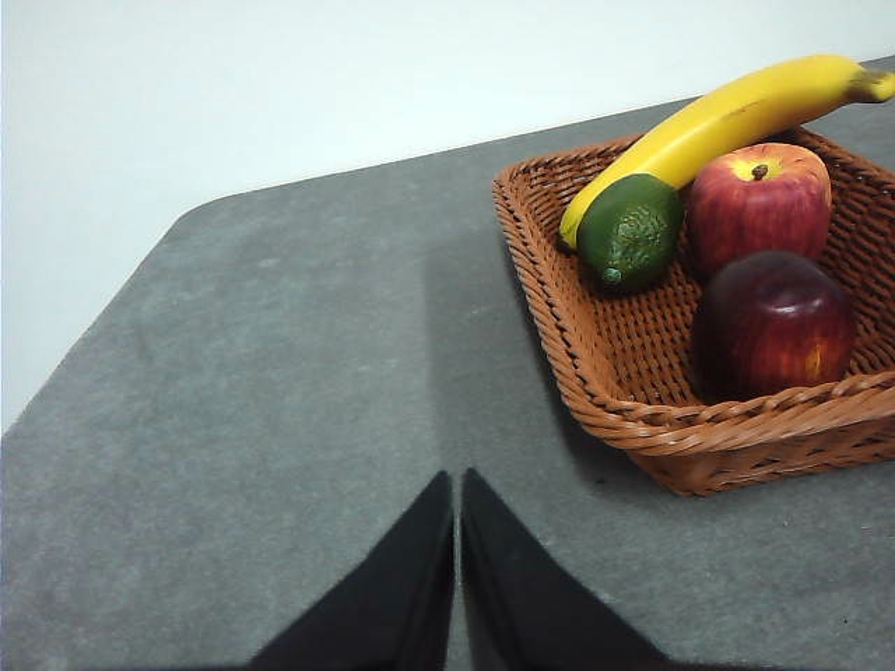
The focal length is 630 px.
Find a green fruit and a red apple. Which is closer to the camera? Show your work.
Green fruit: at (629, 229), depth: about 34.1 cm
Red apple: at (762, 196), depth: about 30.7 cm
Depths: 30.7 < 34.1
Closer to the camera: red apple
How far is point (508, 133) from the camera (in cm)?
70.4
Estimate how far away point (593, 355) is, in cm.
28.1
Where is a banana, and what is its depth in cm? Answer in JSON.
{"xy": [793, 91], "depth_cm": 36.4}
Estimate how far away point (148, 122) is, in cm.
65.9
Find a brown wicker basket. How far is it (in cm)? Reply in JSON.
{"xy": [617, 350], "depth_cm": 33.0}
